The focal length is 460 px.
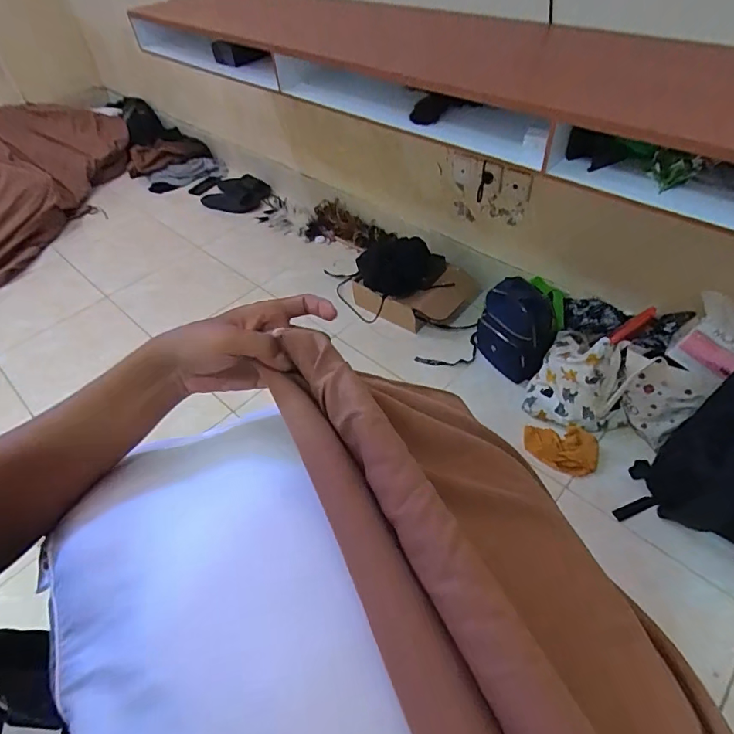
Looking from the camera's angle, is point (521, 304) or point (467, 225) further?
point (467, 225)

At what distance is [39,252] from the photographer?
1.760 meters

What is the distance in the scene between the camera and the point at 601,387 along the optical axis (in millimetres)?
1080

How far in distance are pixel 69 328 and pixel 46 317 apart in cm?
7.9

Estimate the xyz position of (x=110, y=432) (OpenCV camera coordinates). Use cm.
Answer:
(-20.8, 5.3, 37.3)

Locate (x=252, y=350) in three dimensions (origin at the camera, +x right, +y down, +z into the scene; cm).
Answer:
(-8.5, -1.2, 34.1)

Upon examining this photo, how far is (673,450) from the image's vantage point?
100.3cm

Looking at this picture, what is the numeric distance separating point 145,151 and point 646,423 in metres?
2.234

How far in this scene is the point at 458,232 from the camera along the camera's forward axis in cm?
149.9

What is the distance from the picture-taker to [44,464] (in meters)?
0.365

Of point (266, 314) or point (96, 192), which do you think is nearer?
point (266, 314)

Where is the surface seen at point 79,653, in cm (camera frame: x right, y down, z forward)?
(-17.0, 16.9, 27.1)

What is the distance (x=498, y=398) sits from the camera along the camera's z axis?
1.232 meters

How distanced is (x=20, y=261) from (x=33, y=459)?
5.944ft

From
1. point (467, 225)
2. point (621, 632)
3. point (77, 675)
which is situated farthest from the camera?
point (467, 225)

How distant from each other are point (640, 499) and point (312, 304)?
984mm

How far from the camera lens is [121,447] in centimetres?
38.1

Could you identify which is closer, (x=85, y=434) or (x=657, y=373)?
(x=85, y=434)

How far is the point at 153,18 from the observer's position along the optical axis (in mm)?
1218

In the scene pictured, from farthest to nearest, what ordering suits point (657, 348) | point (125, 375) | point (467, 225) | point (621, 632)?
point (467, 225), point (657, 348), point (125, 375), point (621, 632)

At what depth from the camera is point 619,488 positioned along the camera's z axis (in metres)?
1.046

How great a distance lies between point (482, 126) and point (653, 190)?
0.328 metres

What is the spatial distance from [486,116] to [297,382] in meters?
0.758
